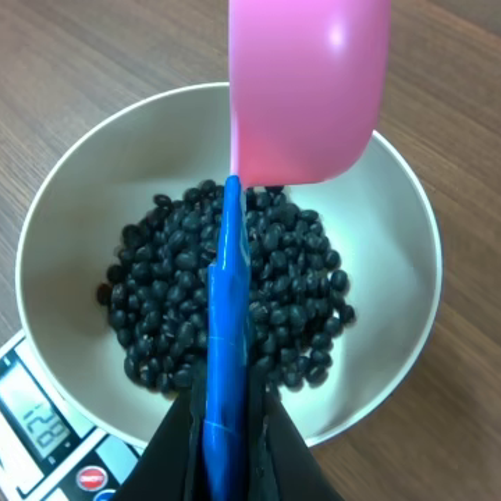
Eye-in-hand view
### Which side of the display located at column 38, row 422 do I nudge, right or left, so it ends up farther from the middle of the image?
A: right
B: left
A

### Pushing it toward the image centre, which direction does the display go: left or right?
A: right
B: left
A

